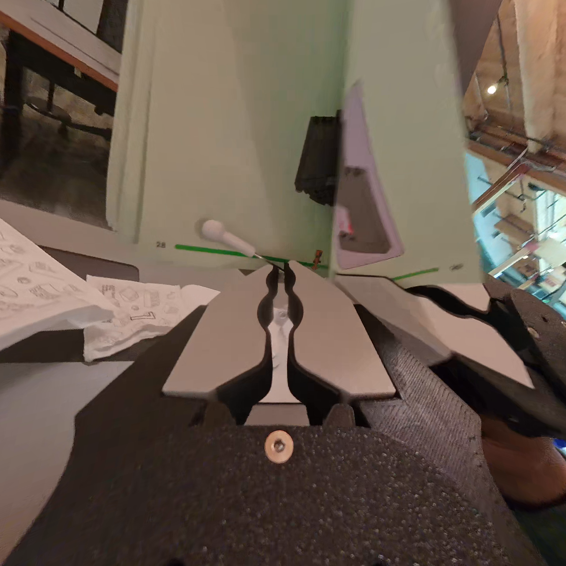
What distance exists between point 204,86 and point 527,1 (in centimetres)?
430.0

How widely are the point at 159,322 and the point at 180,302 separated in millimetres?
44

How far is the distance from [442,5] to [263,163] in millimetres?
77

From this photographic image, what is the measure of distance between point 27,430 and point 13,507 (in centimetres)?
4.0

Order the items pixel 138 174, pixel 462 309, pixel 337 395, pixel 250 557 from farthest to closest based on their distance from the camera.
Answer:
pixel 462 309 → pixel 138 174 → pixel 337 395 → pixel 250 557

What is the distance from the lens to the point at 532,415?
0.09 m

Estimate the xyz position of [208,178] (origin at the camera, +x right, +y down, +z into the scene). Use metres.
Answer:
(-0.034, -0.049, 0.110)

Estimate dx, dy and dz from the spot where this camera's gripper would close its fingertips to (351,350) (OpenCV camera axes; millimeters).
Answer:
(23, 31, -68)

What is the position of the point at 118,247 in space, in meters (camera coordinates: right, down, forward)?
(-0.217, -0.047, 0.315)

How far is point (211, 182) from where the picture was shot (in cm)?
11.1

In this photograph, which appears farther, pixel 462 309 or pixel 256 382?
pixel 462 309

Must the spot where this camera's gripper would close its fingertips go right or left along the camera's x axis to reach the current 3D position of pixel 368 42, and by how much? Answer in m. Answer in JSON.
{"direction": "right", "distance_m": 0.029}

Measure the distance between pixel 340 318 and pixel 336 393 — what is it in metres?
0.03

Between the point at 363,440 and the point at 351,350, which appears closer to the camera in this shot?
the point at 363,440

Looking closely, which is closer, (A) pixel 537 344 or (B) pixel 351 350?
(B) pixel 351 350

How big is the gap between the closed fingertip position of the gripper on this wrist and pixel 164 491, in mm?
113

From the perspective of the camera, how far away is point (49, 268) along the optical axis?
21.8 cm

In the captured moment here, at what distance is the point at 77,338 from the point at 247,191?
0.21m

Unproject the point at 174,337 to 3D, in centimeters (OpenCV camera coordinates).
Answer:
(-3.6, 1.8, 7.8)

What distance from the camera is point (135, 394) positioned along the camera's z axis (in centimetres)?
6.2

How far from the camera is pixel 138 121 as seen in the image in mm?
95

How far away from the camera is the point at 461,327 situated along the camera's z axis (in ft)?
0.35

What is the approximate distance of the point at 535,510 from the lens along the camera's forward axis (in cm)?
14.0

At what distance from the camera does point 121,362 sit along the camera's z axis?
0.22m

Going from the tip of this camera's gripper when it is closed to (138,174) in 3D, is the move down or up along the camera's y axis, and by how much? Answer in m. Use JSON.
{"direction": "up", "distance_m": 0.037}

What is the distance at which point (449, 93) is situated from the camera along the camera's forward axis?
0.257 feet

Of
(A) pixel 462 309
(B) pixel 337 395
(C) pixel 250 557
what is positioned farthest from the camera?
(A) pixel 462 309
